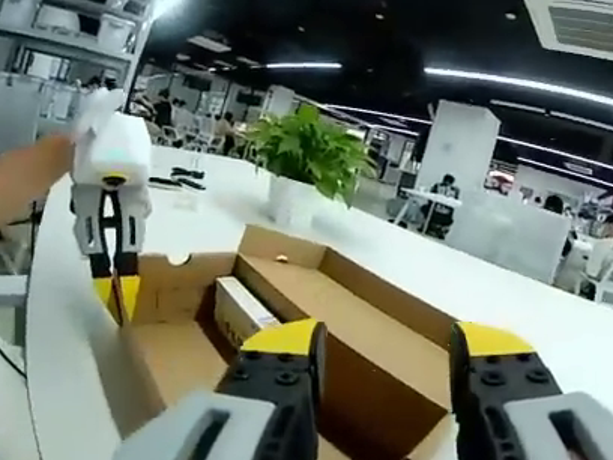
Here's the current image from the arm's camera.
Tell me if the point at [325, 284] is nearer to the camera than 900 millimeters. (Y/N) Y
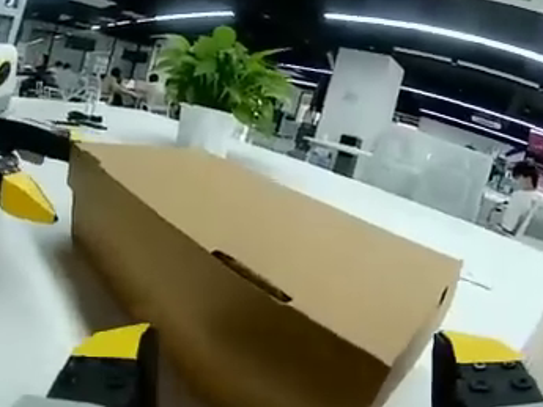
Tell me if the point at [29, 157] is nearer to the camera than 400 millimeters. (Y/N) Y
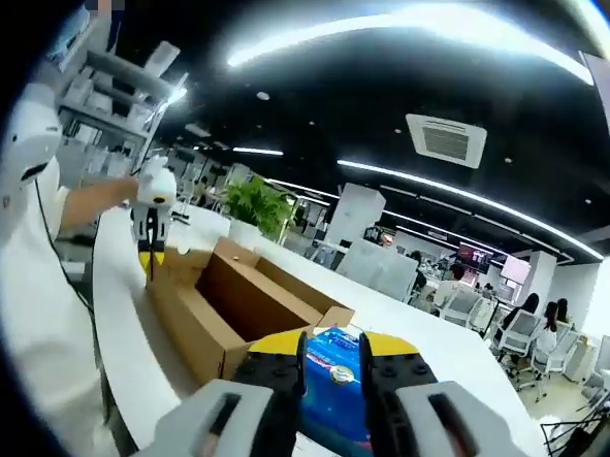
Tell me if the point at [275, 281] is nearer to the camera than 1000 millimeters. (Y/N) Y
